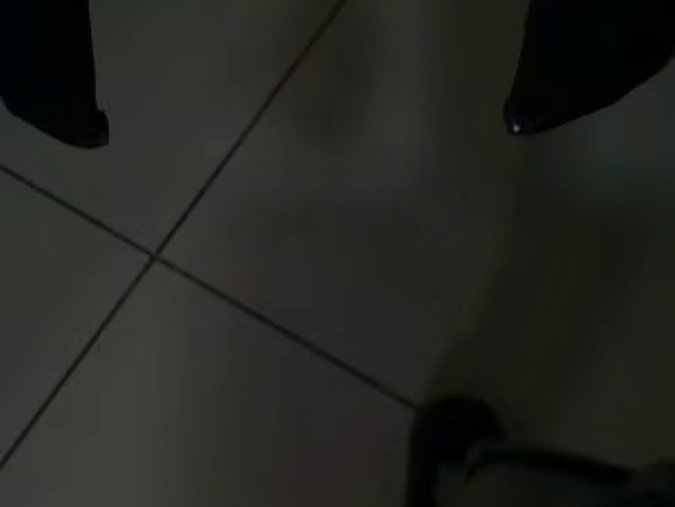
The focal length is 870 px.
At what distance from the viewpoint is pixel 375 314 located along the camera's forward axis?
0.613 metres

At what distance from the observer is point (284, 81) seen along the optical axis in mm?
683

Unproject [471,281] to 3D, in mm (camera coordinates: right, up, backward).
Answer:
(93, -20, -624)

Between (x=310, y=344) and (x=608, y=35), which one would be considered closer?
(x=608, y=35)

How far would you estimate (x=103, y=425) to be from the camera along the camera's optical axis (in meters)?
0.580

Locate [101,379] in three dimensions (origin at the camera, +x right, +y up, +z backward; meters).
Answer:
(-0.166, -0.089, -0.594)

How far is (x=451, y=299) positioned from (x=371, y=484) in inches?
5.51

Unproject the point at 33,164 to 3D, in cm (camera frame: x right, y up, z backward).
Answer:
(-24.1, 7.1, -66.2)

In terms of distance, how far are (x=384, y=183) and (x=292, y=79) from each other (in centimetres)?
11.6

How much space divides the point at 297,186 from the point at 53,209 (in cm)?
18.9

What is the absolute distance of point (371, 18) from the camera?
705 mm

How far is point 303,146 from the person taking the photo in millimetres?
661

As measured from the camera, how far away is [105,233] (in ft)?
2.101

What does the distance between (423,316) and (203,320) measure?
0.508 ft

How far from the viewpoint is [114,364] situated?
0.599 metres

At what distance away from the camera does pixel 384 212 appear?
639 mm

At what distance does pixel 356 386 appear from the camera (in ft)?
1.956

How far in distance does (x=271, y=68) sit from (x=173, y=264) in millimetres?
182

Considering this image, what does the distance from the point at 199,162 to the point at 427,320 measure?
211 mm

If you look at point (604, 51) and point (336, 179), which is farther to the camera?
point (336, 179)
